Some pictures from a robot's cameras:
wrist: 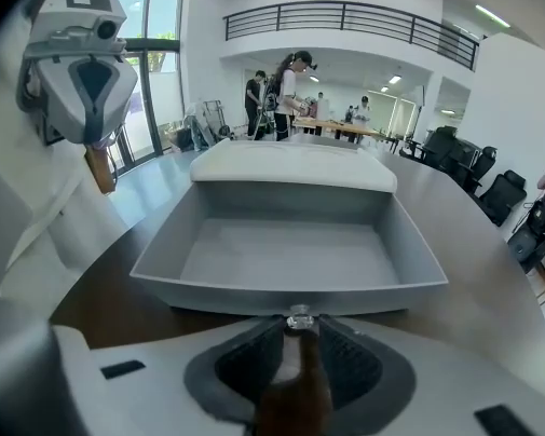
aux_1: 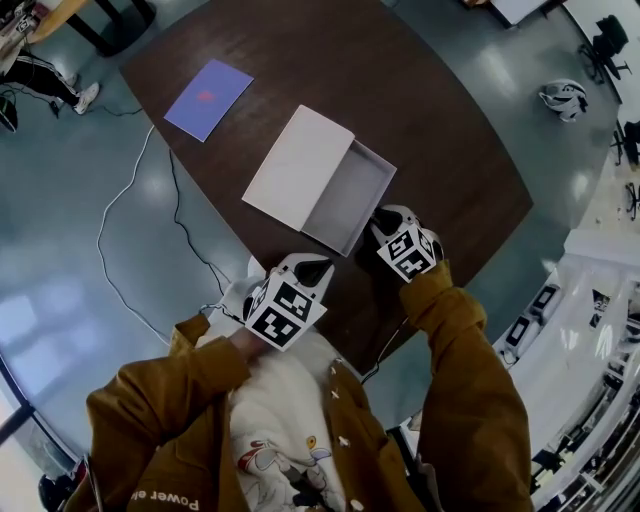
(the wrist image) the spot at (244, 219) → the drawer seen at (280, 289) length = 0.129 m
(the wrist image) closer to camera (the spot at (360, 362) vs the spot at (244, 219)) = the spot at (360, 362)
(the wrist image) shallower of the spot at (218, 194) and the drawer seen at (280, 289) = the drawer seen at (280, 289)
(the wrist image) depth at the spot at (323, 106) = 1.688 m
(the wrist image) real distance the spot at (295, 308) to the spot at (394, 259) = 0.129 m
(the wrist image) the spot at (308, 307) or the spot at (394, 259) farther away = the spot at (394, 259)
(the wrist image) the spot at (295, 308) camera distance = 0.111 m
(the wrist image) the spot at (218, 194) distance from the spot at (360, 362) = 0.208 m
